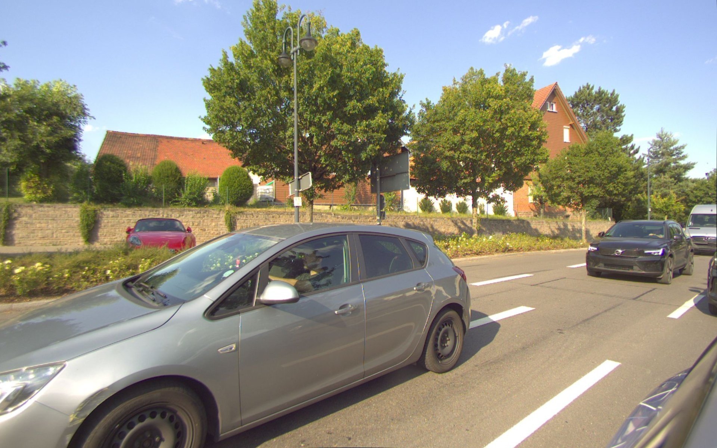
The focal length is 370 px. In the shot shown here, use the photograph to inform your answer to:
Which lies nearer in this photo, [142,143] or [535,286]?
[535,286]

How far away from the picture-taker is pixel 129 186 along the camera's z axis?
19879 mm

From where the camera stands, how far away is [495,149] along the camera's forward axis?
18735 millimetres

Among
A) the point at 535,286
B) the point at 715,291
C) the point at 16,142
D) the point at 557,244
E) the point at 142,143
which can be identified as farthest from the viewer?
the point at 142,143

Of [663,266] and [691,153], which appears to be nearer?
[663,266]

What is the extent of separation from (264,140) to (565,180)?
20106 mm

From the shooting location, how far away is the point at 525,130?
16127mm

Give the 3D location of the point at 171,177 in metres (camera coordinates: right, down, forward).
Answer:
(-10.34, -2.28, 21.01)

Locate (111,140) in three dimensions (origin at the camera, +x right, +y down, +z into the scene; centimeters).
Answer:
(-2481, -782, 3797)

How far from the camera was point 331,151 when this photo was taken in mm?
13966

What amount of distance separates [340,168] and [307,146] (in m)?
2.23

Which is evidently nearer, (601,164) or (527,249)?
(527,249)

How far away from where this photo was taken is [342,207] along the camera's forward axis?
27.2m

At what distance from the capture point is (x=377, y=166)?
45.6 ft

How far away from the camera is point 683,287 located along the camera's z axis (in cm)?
869

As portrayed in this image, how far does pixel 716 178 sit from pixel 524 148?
34.8 meters

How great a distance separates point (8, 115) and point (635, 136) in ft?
165

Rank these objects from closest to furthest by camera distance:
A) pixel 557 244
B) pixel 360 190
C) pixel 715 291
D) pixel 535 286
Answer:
pixel 715 291 → pixel 535 286 → pixel 557 244 → pixel 360 190

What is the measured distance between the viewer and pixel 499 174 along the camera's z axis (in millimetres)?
18592

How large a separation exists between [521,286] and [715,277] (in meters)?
3.29

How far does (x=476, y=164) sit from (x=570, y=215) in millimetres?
20579

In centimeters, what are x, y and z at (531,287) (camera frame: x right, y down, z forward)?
(401, 148, 837)

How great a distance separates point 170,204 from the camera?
2139cm
